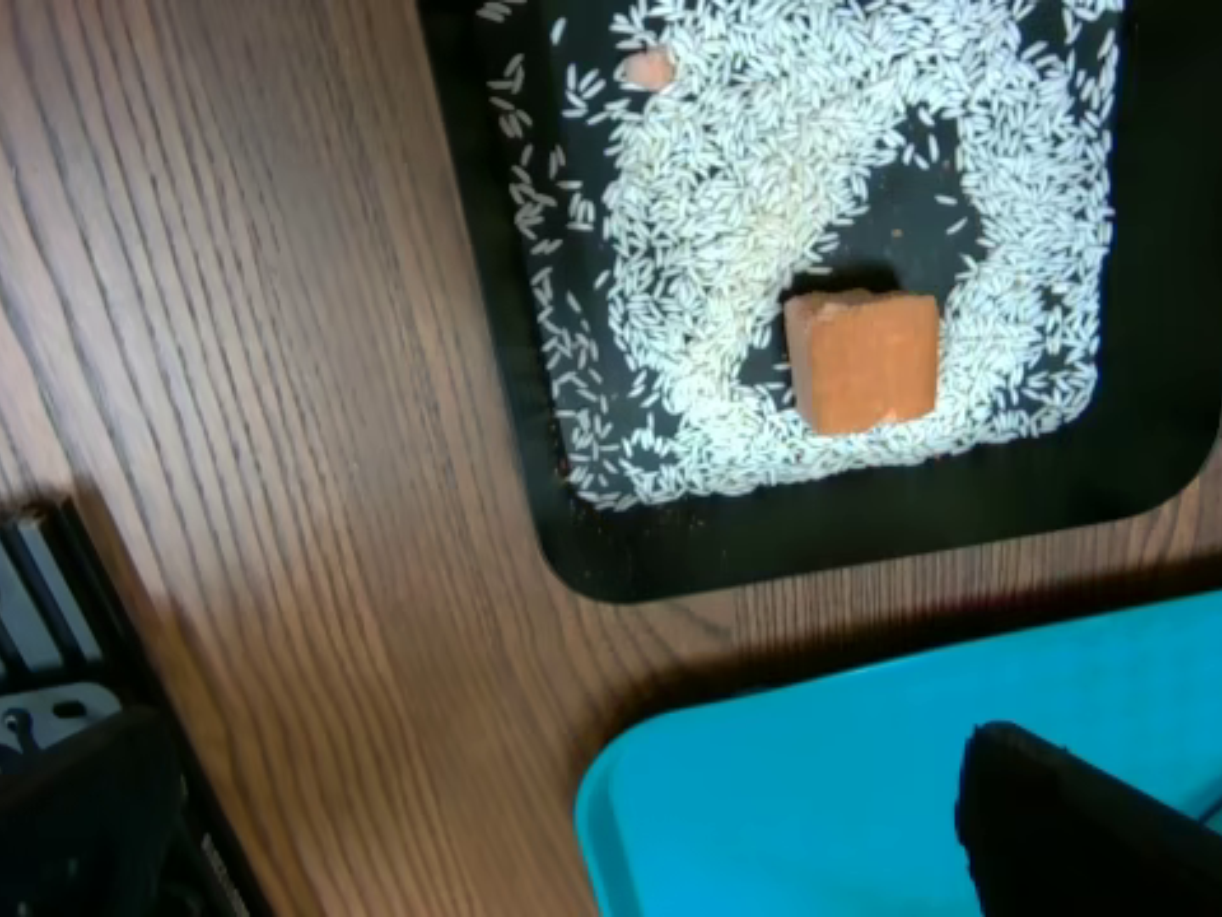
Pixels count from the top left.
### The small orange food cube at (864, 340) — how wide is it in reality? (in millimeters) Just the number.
39

